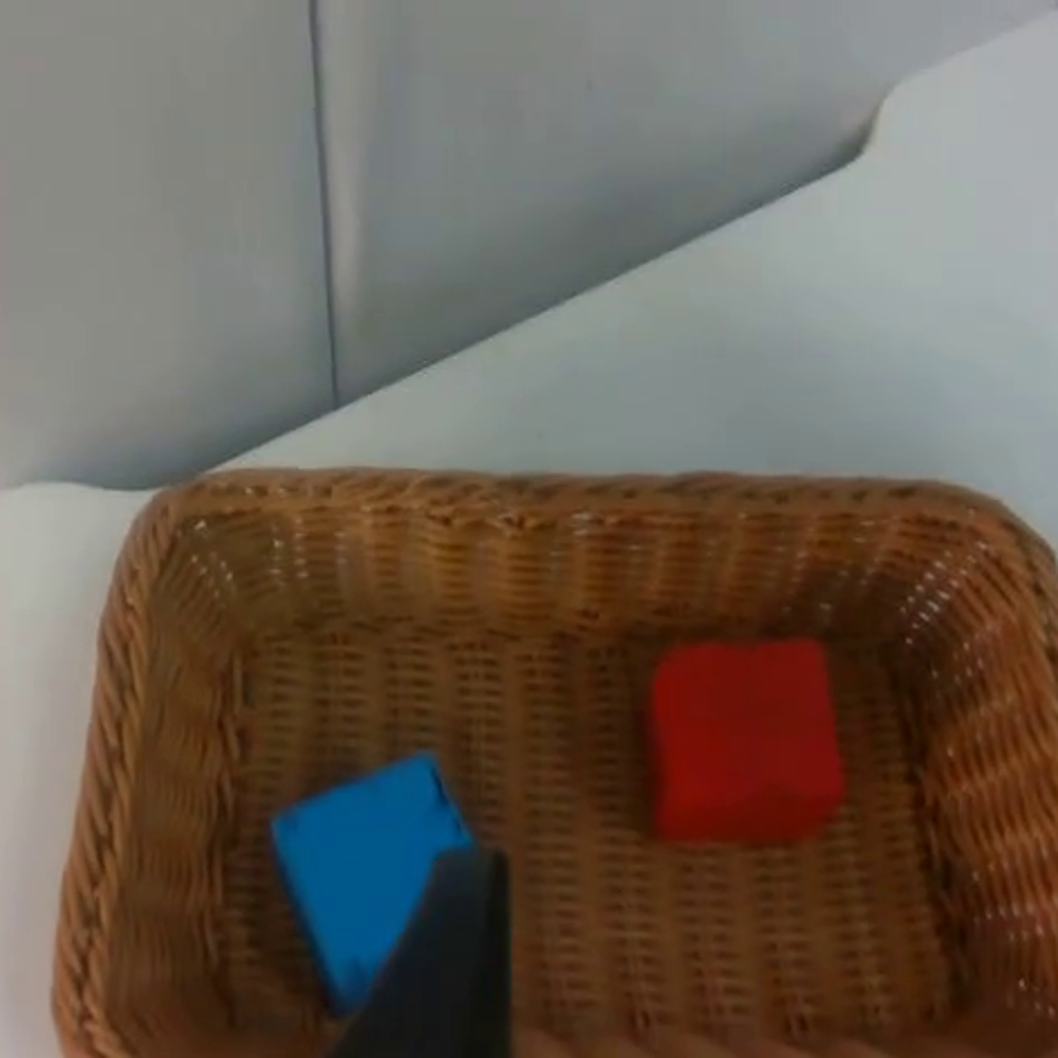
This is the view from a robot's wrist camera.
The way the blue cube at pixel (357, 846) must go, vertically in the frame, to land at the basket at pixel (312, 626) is up.
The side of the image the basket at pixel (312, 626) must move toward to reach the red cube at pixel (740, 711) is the right.
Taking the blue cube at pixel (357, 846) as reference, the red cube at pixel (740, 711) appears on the right side in the photo.
